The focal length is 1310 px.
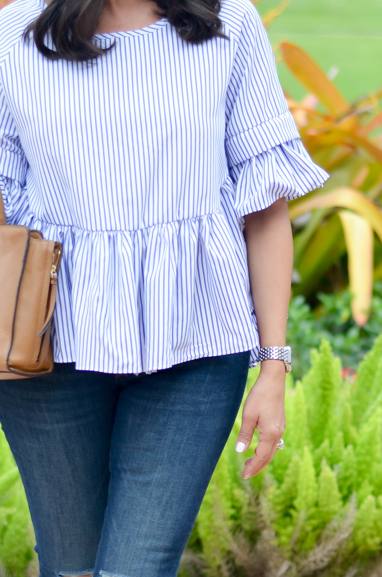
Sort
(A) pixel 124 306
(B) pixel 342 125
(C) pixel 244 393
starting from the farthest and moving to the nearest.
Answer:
(B) pixel 342 125, (C) pixel 244 393, (A) pixel 124 306

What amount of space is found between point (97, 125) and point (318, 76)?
11.8ft

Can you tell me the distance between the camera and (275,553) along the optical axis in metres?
3.46

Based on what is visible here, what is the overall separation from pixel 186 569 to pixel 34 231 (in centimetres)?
185

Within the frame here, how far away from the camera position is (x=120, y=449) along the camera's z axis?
2076mm

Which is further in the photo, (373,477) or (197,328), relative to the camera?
(373,477)

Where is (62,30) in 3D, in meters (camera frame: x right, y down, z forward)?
(-0.20, -0.41, 2.08)

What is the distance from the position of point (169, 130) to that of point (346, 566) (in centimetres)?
185

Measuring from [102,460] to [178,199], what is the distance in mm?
443

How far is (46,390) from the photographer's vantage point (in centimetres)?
209

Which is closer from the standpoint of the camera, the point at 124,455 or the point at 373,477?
the point at 124,455

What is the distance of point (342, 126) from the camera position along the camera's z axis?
17.5 feet

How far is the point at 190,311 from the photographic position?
2045mm

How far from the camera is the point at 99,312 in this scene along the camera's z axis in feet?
6.64

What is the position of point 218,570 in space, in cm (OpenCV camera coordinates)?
(8, 77, 353)

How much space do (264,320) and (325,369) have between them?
5.20 feet

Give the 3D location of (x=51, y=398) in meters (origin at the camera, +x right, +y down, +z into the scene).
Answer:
(-0.22, 0.18, 2.09)

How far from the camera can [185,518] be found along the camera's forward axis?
6.74ft

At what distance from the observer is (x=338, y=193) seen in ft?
17.3

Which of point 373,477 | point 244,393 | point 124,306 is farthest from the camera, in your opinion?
point 373,477

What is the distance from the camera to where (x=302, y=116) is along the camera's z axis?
5.58 meters

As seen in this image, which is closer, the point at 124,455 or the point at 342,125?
the point at 124,455

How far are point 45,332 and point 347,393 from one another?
1.94 metres
